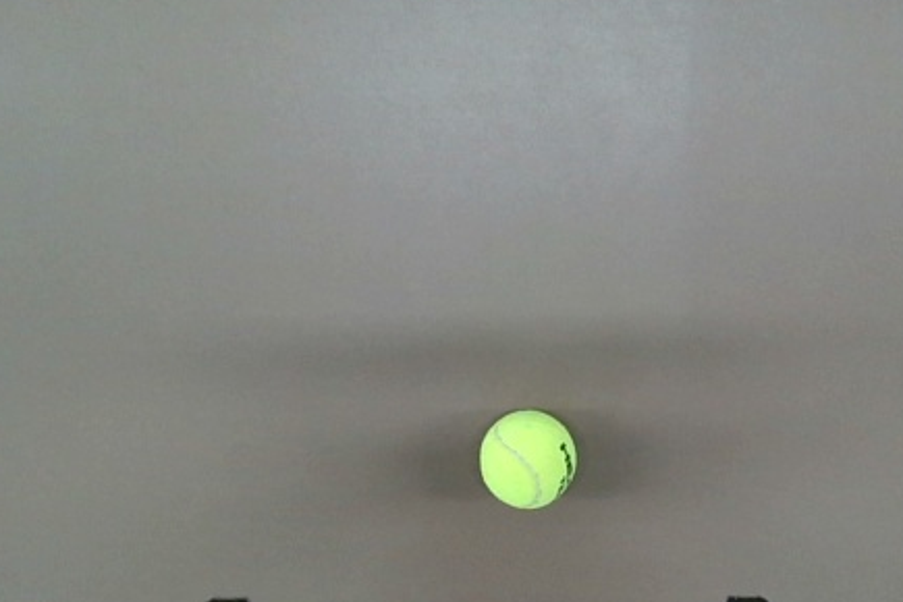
[request] will need to grip the tennis ball at (528, 455), how wide is it
Give it in m.
[reply] 0.064
